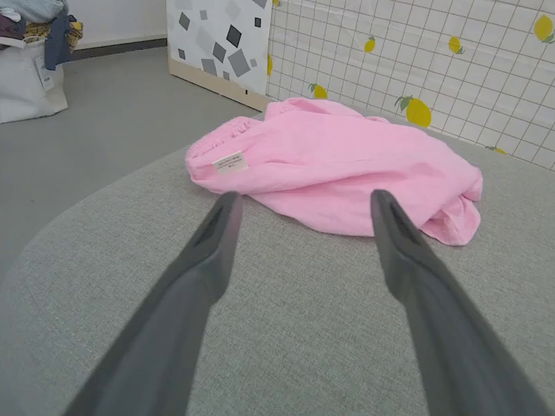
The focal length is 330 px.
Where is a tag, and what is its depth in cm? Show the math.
Location: (44, 73)
Endpoints: (39, 55), (50, 88)
Span in the image = √((50 - 39)² + (88 - 55)²) = 35 px
True span ≈ 10.9 cm
Depth = focal length · true span / span in the image = 330 · 10.9 / 35 = 102.8 cm
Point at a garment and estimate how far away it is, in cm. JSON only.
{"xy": [323, 153], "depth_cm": 31.4}
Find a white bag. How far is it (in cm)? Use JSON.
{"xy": [2, 87], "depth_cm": 100.7}
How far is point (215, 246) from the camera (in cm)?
8.9
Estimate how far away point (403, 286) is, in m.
0.094
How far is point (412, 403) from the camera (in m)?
0.191
